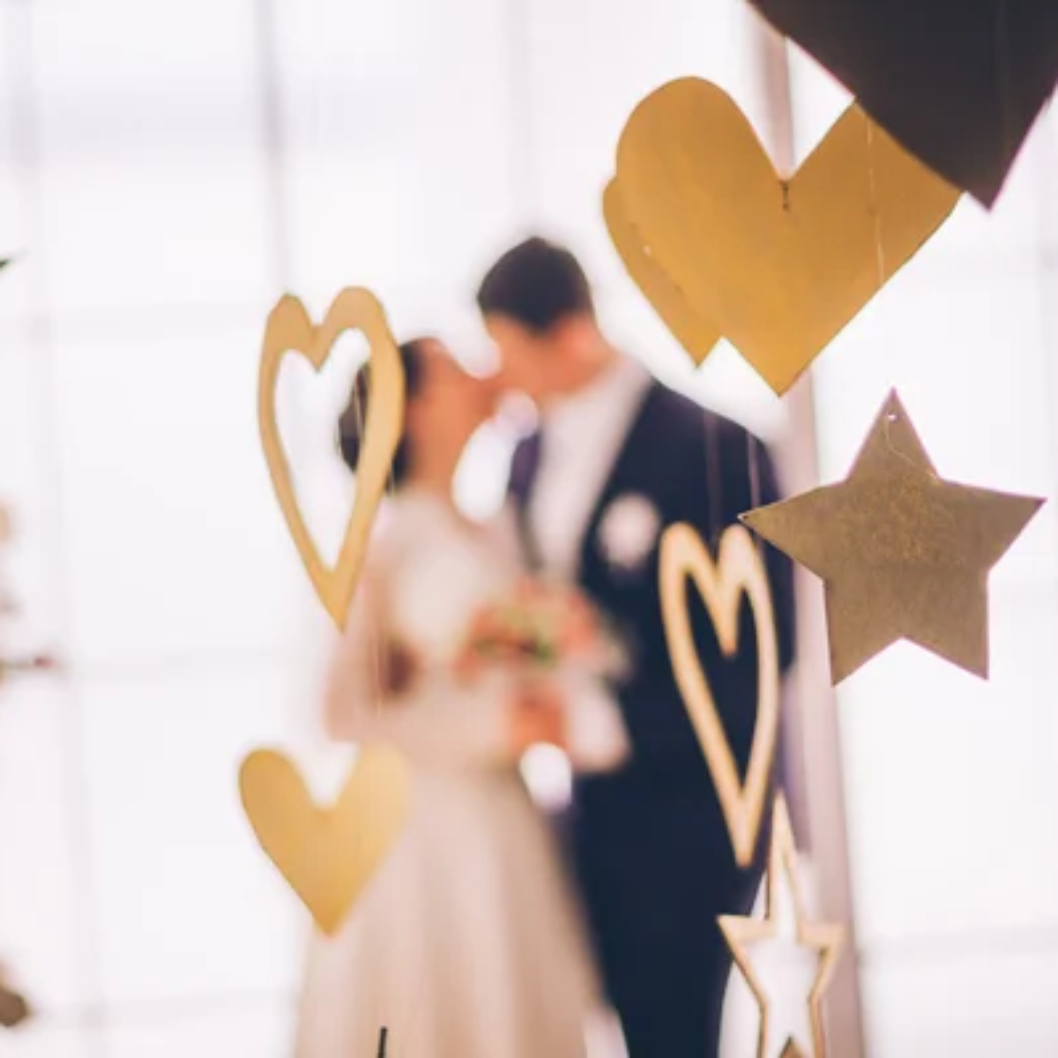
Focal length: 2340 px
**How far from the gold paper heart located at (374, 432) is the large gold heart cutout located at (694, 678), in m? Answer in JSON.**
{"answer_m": 0.176}

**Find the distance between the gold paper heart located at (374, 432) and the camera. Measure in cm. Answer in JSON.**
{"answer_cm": 93.7}

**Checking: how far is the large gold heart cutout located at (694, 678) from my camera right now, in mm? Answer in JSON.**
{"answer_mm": 989}

